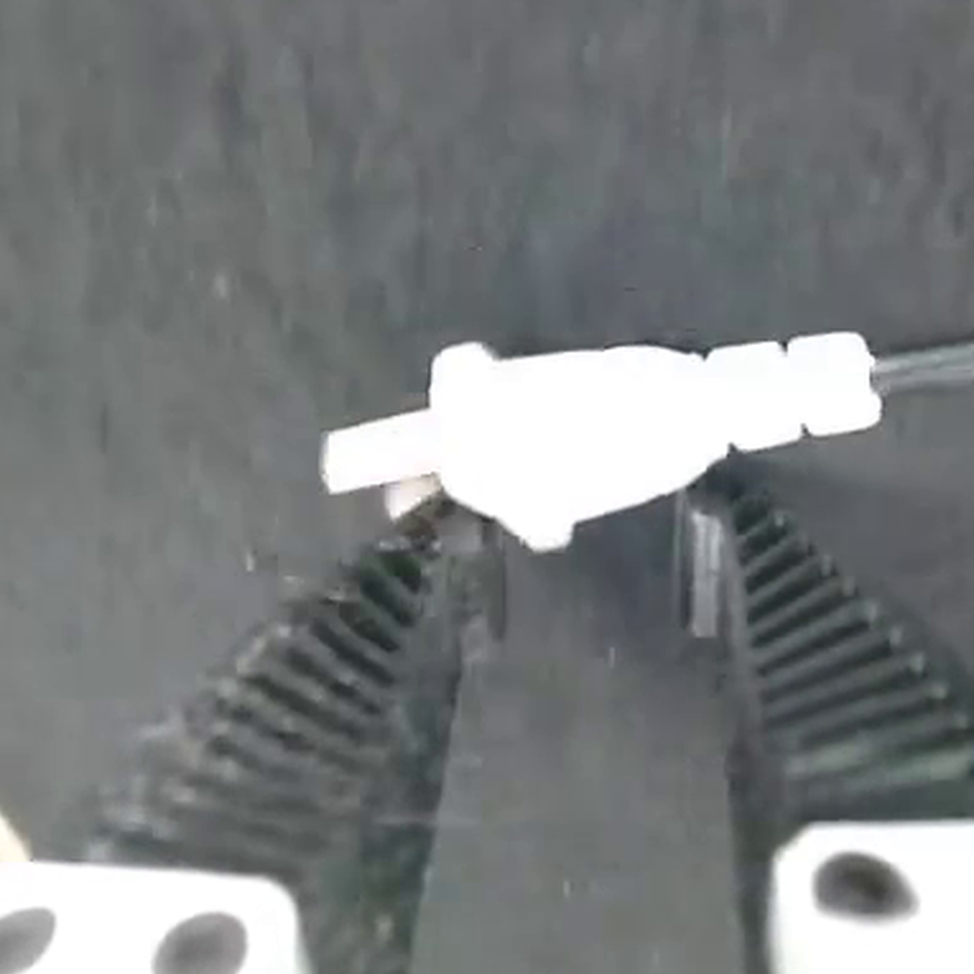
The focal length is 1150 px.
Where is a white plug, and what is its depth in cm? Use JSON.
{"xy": [539, 442], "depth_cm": 11.1}
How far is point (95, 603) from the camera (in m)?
0.142
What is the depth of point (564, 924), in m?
0.161
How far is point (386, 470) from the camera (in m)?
0.124
